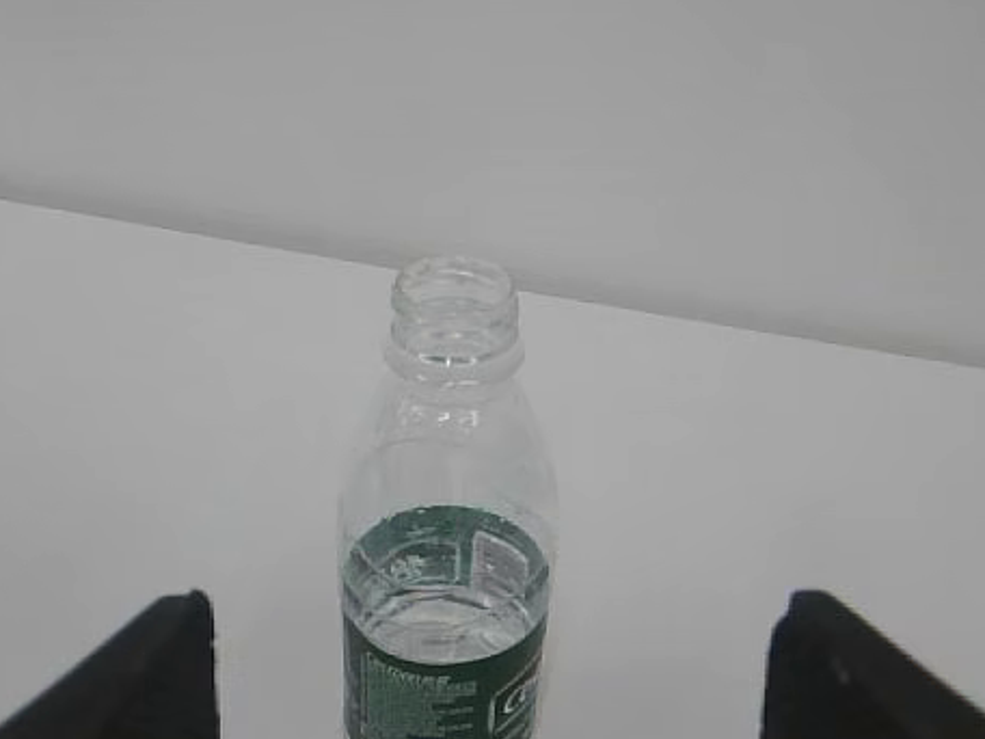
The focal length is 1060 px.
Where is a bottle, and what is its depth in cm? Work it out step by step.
Position in the image: (450, 500)
Edges: (340, 545), (554, 545)
Size in pixels = 554 - 340 = 214 px
Real size: about 5.7 cm
Depth = focal length * real size / size in pixels = 1060 * 5.7 / 214 = 28.2 cm
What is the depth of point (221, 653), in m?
0.371
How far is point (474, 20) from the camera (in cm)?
52.3
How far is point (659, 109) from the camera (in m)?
0.530
